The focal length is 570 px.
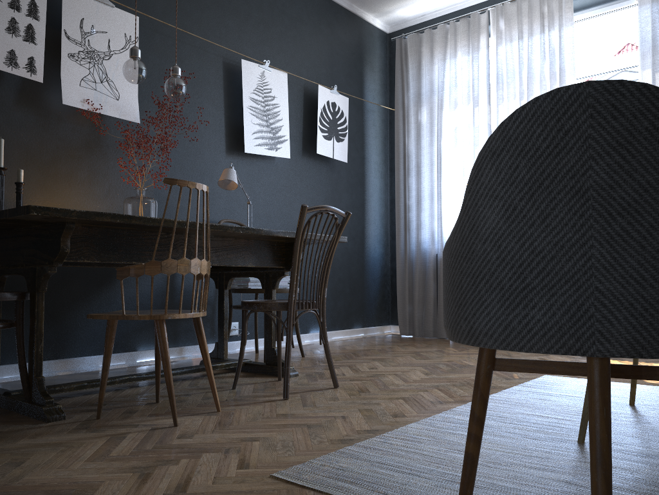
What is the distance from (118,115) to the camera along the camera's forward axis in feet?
10.6

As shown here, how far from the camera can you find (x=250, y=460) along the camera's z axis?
1551 millimetres

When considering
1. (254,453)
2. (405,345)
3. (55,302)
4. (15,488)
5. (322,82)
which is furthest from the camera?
(322,82)

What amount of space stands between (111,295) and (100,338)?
0.25 m

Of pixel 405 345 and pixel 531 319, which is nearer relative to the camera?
pixel 531 319

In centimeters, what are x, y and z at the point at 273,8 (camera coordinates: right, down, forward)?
(-43, -192, 441)

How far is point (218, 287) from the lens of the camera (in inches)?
131

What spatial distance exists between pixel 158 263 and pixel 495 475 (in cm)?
125

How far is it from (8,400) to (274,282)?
52.2 inches

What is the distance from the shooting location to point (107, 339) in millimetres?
2043

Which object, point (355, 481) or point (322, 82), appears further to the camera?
point (322, 82)

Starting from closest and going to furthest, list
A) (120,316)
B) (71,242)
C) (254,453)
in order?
(254,453) < (120,316) < (71,242)

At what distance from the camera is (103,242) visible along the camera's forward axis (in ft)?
7.24

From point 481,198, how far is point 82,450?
4.35ft

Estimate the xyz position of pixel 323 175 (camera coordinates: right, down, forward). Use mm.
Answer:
(-52, -682, 4811)

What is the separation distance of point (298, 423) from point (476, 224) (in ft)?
3.72

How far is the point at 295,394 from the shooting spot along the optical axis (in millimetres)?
2470

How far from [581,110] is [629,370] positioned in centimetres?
54

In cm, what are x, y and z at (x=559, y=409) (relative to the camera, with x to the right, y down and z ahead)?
(87, 58, 215)

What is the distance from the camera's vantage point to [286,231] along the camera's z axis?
264cm

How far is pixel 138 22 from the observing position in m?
3.38

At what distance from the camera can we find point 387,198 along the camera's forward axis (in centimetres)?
556
